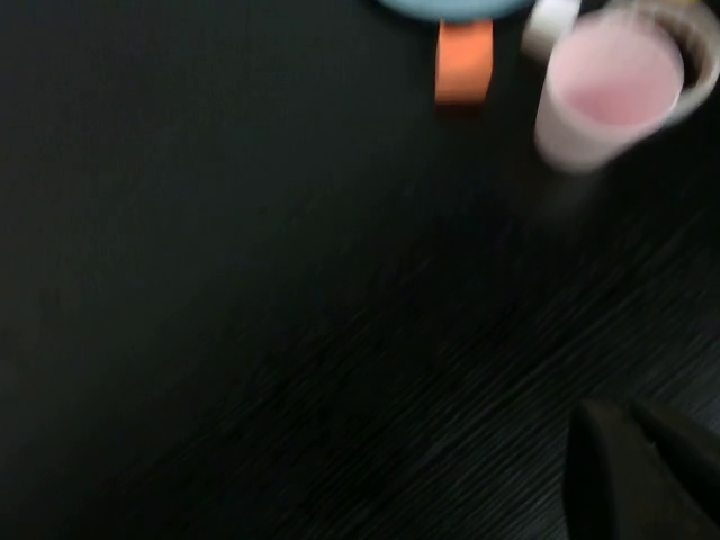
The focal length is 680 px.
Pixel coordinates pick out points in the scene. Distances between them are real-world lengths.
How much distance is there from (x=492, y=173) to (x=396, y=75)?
0.348ft

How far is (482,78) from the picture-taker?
48.8 centimetres

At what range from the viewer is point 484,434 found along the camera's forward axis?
440 millimetres

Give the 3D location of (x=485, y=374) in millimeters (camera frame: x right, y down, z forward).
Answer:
(81, 64, 451)

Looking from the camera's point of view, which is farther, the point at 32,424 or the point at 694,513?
the point at 32,424

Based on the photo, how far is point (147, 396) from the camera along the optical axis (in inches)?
18.36

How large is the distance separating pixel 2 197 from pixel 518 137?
37.5 centimetres

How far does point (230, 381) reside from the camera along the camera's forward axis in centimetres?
45.9

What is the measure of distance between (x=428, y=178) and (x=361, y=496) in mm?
222

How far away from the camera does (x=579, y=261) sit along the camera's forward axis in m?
0.47

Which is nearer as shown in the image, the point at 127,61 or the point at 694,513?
the point at 694,513

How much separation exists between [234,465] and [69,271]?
0.18 m

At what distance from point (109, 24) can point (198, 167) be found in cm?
14.2

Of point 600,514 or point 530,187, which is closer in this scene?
point 600,514

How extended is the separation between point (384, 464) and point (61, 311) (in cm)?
24.7

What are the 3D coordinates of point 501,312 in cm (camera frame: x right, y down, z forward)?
(9.3, 2.4, 46.0)

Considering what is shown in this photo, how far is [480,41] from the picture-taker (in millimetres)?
489

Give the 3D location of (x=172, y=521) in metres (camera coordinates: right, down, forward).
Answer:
(-0.121, 0.156, 0.440)

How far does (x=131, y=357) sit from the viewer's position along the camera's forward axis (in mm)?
472

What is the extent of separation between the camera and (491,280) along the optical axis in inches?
18.35

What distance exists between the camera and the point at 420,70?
51.5 centimetres
